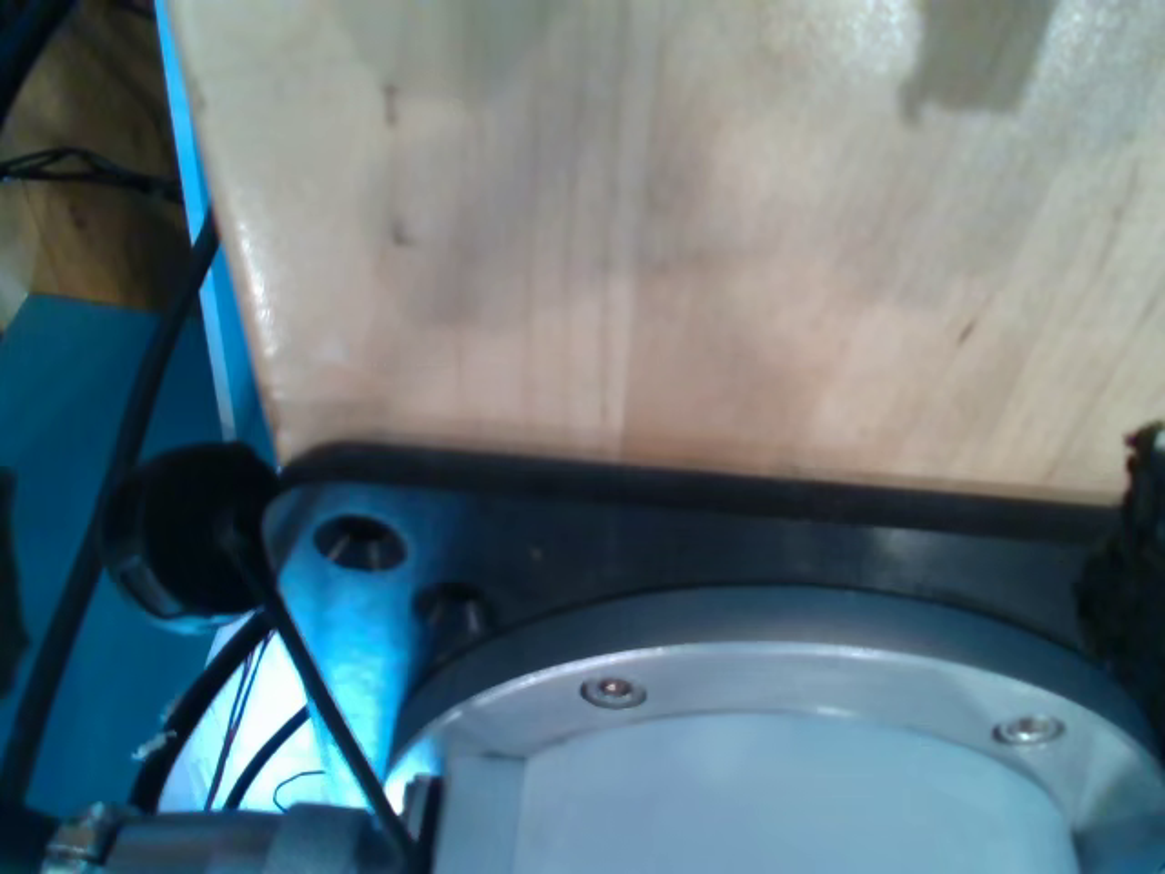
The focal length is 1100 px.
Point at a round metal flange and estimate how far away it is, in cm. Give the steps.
Position in the image: (949, 674)
Edge pixels: (470, 652), (1146, 732)
Apparent size = sqrt((1146 - 470)^2 + (732 - 652)^2) = 681 px
Physical size: about 8.8 cm
Distance = focal length * physical size / apparent size = 1100 * 8.8 / 681 = 14.2 cm
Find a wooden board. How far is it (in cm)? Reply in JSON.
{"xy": [814, 237], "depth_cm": 10.7}
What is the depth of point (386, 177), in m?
0.106
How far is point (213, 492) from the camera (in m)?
0.146
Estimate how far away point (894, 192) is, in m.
0.103
